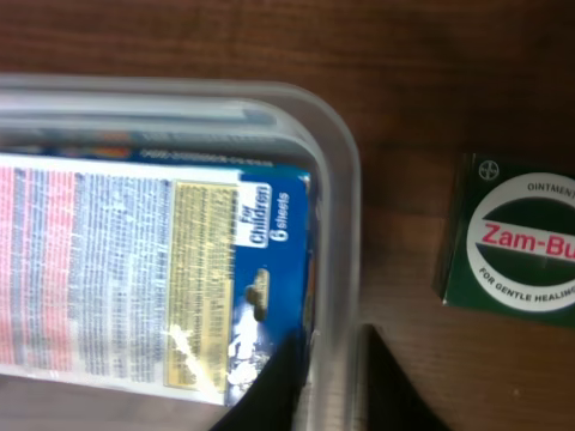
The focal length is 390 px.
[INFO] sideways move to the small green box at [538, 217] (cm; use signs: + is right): 8
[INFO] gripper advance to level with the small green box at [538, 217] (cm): 7
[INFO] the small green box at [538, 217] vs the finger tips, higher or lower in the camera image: higher
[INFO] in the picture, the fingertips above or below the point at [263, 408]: above
